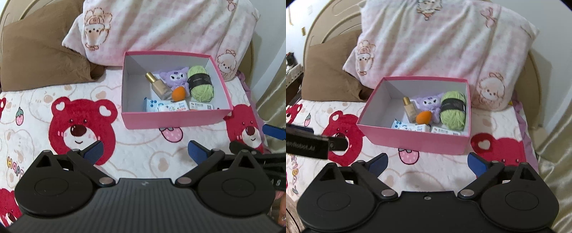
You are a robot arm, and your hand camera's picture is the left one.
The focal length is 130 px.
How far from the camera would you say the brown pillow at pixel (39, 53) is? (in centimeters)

Close to 34.6 cm.

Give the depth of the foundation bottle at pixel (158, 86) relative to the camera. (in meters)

0.403 m.

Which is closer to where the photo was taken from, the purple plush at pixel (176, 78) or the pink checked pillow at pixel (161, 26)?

The pink checked pillow.

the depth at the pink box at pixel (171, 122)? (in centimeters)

The depth is 34.3 cm.

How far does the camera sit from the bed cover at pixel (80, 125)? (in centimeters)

I'd say 37.4 cm.

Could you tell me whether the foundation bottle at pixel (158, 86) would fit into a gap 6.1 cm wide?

Yes

